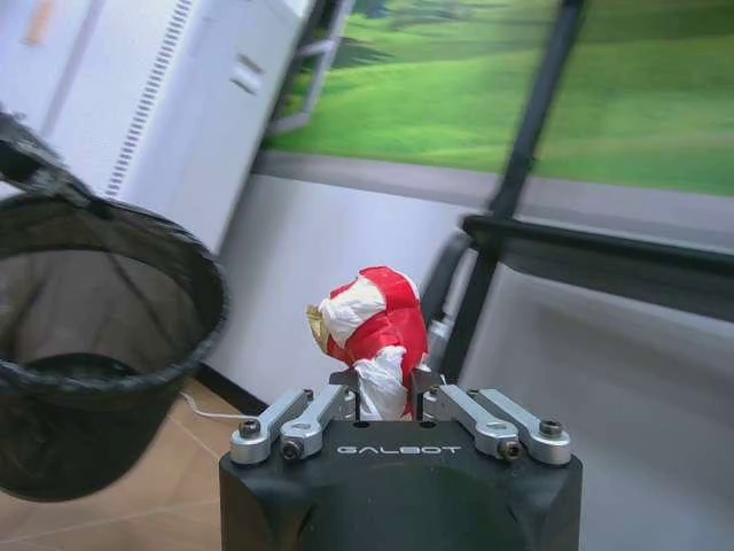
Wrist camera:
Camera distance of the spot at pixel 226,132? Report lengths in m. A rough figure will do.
1.09 m.
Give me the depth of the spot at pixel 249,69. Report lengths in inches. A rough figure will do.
43 in.
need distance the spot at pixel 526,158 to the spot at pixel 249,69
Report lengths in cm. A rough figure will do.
70 cm.
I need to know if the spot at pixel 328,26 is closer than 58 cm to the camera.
No.
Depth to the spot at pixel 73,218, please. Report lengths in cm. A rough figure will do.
45 cm.
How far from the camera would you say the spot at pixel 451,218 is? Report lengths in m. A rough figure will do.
1.03 m.
